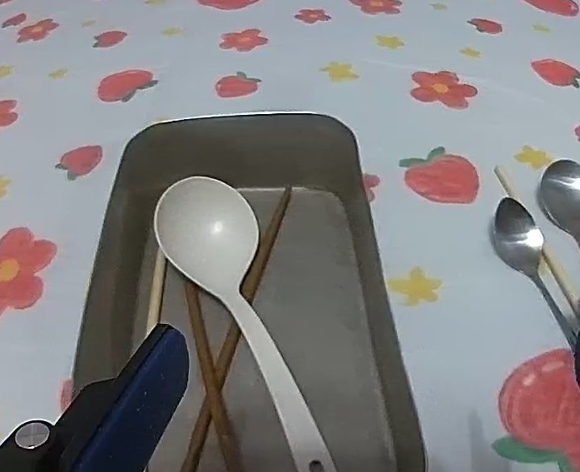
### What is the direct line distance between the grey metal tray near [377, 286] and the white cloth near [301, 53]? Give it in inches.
10.8

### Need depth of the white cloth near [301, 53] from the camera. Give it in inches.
16.8

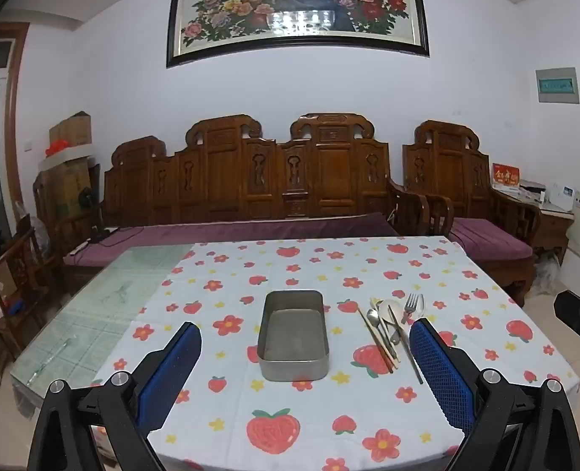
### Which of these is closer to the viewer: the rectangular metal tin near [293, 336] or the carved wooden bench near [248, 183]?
rectangular metal tin

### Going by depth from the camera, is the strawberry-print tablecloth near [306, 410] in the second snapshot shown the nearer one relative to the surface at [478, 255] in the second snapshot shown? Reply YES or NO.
YES

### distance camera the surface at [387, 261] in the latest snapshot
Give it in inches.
30.6

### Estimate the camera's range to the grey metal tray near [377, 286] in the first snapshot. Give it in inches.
8.7

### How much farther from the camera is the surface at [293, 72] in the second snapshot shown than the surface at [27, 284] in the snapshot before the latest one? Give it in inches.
45.7

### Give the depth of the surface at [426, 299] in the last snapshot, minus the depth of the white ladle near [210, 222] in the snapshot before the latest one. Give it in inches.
12.1

